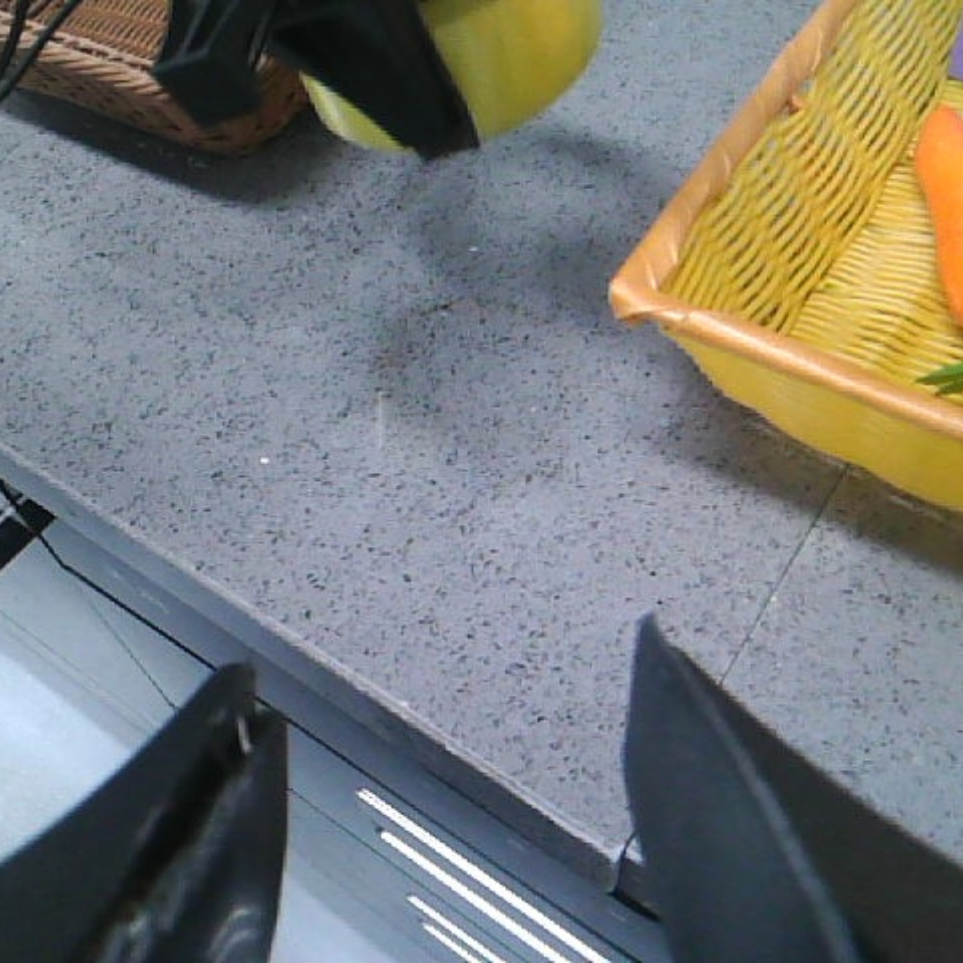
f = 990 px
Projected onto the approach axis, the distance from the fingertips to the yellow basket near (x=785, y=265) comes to 26.3 cm.
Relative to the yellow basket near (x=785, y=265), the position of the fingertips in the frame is lower.
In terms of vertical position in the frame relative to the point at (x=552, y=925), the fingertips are further up.
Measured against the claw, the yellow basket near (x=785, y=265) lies right.
